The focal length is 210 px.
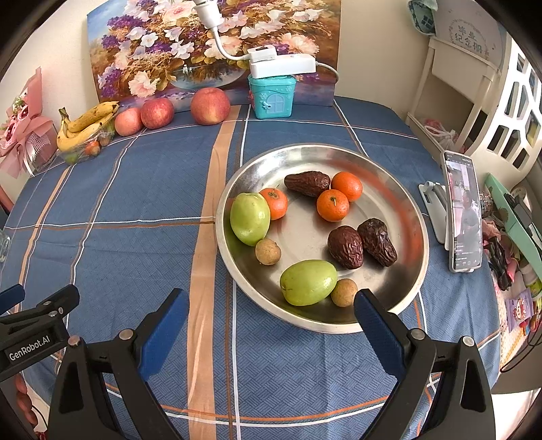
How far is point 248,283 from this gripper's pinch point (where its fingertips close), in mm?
38

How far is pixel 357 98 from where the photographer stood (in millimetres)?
437

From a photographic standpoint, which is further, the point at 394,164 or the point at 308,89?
the point at 308,89

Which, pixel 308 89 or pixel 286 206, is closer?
pixel 286 206

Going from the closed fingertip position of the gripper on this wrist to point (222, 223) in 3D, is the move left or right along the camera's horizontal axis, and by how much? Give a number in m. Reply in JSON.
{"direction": "left", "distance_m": 0.046}

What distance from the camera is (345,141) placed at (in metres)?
0.32

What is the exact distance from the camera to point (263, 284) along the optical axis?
0.18m

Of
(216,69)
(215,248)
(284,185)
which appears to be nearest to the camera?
(215,248)

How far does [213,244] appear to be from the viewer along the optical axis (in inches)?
8.54

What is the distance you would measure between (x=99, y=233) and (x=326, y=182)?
312mm

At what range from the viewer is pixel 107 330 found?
6.21 inches

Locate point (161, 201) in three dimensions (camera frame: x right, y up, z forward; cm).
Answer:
(-14.4, 4.1, 24.8)

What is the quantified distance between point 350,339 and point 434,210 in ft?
0.76

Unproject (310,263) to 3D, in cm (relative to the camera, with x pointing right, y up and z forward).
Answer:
(3.4, -2.6, 17.2)

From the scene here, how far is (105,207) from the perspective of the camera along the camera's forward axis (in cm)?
24.6

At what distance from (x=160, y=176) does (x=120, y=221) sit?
0.09 metres

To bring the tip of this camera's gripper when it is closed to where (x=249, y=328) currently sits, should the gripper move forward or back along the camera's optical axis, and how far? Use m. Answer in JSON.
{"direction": "forward", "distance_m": 0.043}

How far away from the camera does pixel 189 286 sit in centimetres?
19.3

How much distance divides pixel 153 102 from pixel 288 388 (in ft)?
1.66

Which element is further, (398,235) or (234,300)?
(398,235)

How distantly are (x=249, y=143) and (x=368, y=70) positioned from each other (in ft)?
1.31

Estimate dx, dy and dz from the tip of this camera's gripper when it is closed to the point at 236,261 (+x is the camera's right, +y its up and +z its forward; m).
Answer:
(-0.030, 0.012, 0.048)

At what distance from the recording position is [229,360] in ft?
0.51

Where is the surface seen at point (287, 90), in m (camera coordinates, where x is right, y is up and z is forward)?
(0.030, 0.252, 0.305)

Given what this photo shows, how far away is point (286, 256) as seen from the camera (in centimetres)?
21.0

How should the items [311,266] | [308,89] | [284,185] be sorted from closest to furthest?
[311,266] < [284,185] < [308,89]

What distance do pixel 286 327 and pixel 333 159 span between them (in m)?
0.22
